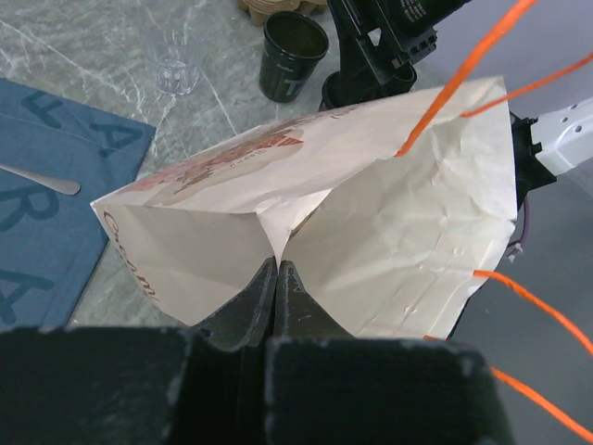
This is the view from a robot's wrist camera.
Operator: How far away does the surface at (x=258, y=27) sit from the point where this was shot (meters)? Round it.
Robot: The camera is 0.60 m from the surface at (x=258, y=27).
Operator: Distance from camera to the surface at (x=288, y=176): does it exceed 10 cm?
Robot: yes
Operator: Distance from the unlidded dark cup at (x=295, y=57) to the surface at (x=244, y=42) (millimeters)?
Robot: Close to 169 mm.
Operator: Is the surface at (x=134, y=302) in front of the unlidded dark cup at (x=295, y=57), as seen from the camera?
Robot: yes
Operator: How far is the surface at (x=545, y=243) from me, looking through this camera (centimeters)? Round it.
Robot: I'd say 59 cm.
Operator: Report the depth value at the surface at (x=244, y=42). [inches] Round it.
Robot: Roughly 23 in.
